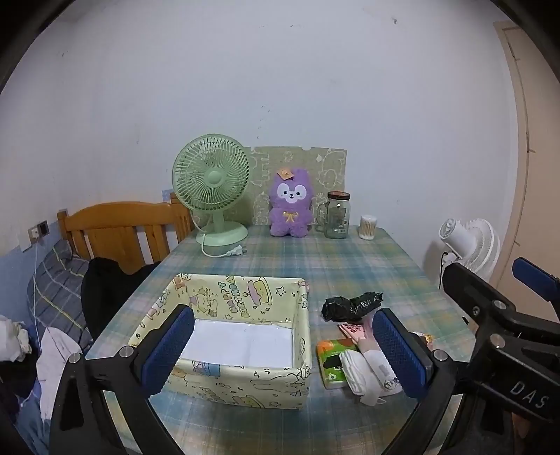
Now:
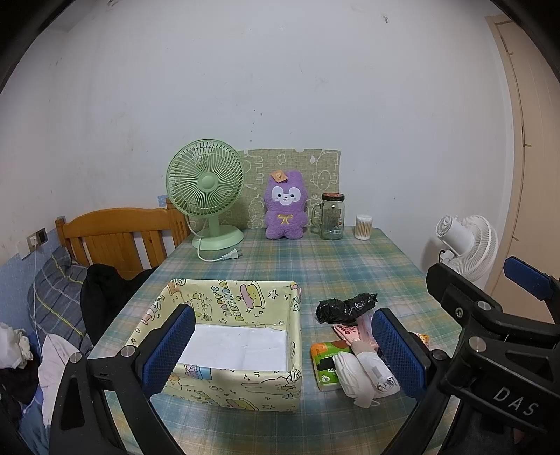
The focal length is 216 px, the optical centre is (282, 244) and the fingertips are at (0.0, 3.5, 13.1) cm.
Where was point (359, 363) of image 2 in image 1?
[365, 361]
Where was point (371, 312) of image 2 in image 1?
[374, 311]
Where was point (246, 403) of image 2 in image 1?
[252, 400]
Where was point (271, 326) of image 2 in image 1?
[277, 323]
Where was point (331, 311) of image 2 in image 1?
[337, 309]
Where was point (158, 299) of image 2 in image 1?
[164, 294]
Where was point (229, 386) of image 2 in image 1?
[236, 383]
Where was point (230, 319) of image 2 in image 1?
[236, 315]
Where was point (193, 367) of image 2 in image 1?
[201, 363]
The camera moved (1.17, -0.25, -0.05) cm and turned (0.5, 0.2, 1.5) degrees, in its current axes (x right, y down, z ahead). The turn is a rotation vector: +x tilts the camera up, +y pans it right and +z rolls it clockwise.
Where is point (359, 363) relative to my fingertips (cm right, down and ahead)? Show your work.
Match in image 1: (365, 361)
Lens distortion: too large to triangulate
Estimated depth: about 22.2 cm
Right of the camera: about 9.3 cm
Down from the camera: about 14.4 cm
Offset = (right, down, depth) - fingertips = (9.3, 14.4, 22.2) - (0.0, 3.5, 13.1) = (9.3, 10.9, 9.1) cm
Between the fingers? no
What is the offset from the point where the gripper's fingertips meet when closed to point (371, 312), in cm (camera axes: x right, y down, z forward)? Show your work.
Match in image 1: (374, 311)
Lens distortion: too large to triangulate
Estimated depth: about 33.1 cm
Right of the camera: about 15.2 cm
Down from the camera: about 11.4 cm
Offset = (right, down, depth) - fingertips = (15.2, 11.4, 33.1) - (0.0, 3.5, 13.1) = (15.2, 7.9, 20.0) cm
Between the fingers? no
